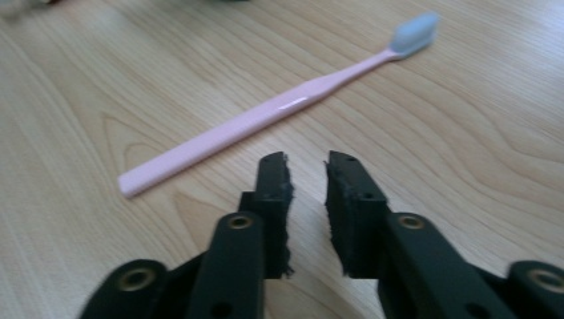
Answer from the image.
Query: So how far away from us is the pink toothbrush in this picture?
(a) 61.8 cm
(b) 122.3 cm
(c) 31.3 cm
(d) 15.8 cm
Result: d
